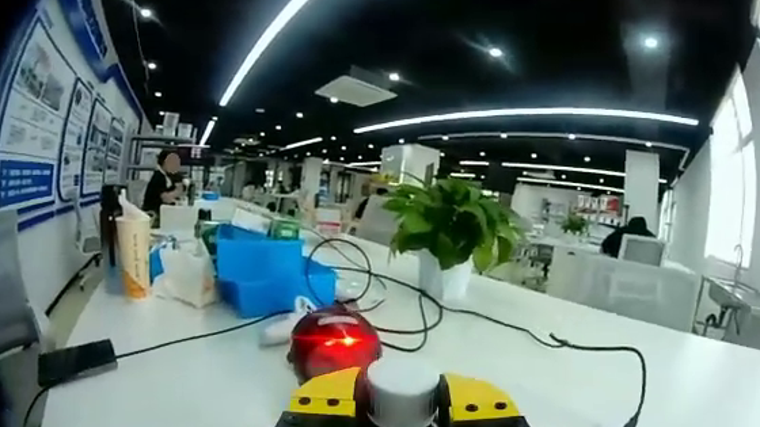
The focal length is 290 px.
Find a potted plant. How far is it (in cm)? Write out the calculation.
Location: (458, 229)
Edge pixels: (414, 185), (483, 270)
Span in the image = √((483 - 414)² + (270 - 185)²) = 109 px
True span ≈ 25.9 cm
Depth = focal length × true span / span in the image = 290 × 25.9 / 109 = 68.9 cm
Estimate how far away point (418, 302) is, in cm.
69.7
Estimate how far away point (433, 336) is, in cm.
52.1
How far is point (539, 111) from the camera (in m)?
3.361
